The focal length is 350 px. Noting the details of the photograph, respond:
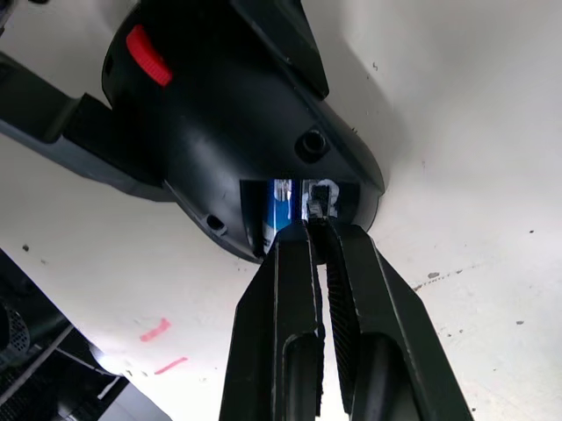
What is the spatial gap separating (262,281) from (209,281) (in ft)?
0.333

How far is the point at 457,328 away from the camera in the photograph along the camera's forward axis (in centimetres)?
14.9

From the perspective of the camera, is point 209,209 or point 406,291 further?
point 209,209

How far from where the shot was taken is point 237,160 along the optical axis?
0.105m

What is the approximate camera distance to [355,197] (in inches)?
4.25

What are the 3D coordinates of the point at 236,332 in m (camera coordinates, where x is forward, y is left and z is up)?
(0.062, 0.008, -0.023)

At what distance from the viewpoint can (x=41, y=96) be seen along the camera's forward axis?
0.099 metres

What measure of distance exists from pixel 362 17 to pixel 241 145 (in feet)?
0.196

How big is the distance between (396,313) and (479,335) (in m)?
0.115

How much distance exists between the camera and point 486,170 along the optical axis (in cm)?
12.4

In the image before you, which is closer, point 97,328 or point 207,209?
point 207,209

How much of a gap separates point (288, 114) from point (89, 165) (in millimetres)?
62

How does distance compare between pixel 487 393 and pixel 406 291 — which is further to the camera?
pixel 487 393

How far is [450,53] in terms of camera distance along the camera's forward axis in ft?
0.372

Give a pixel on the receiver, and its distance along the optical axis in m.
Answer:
[320,200], 0.109 m

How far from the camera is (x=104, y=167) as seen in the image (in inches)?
4.13

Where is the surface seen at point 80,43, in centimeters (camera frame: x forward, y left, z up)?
(13.2, 7.8, 6.3)

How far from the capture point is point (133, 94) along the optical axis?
0.112 meters
